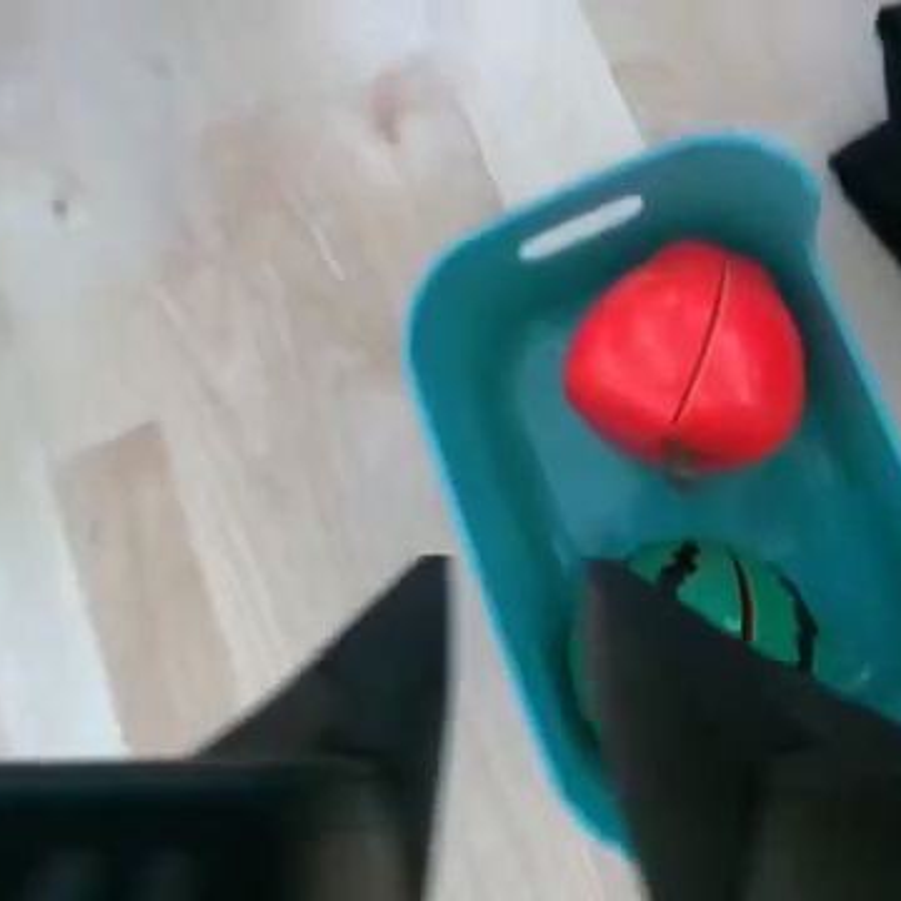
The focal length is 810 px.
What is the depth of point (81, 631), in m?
0.28
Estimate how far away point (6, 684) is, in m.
0.29
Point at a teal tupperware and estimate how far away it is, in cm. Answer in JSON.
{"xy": [559, 501], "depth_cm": 23.8}
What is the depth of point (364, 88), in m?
0.27
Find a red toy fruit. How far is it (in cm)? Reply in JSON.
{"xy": [682, 371], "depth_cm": 17.9}
